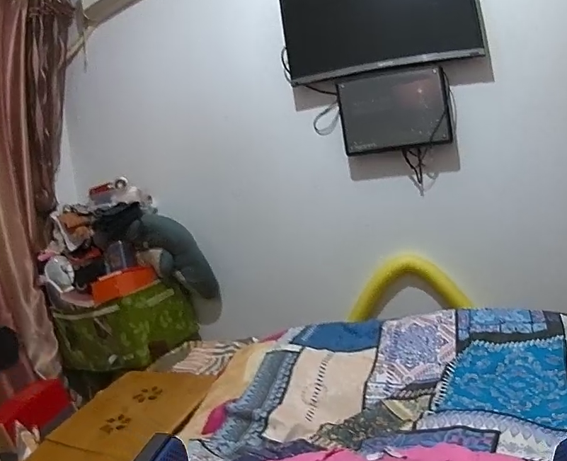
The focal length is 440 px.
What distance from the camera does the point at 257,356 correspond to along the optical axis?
0.950 meters

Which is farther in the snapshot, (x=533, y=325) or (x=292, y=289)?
(x=292, y=289)

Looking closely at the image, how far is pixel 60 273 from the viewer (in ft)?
6.147

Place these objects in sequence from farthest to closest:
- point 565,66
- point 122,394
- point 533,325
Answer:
point 565,66 → point 122,394 → point 533,325

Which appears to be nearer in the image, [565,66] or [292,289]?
[565,66]

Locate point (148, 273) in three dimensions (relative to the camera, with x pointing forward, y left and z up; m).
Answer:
(1.819, 0.584, -0.164)

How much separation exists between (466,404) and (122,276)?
1.453 meters

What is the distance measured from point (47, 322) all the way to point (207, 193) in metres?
0.959

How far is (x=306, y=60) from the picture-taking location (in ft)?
5.267

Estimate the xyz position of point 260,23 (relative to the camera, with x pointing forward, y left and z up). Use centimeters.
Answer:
(172.9, 13.0, 88.7)

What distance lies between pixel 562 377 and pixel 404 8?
1.362 meters

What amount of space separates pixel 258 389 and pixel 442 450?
0.458m

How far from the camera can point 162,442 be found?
0.322 feet

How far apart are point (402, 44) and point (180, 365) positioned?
1.297 metres

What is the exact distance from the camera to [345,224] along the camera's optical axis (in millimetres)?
1725

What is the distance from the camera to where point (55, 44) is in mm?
2032

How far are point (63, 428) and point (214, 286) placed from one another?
111.8 cm

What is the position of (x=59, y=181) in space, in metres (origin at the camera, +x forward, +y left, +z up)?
(2.182, 1.238, 0.318)

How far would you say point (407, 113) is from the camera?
4.874 feet

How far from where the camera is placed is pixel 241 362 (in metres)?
0.964

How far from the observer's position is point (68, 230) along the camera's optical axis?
6.484 ft

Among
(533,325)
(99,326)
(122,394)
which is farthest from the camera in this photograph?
(99,326)

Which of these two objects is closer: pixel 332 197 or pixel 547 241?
pixel 547 241
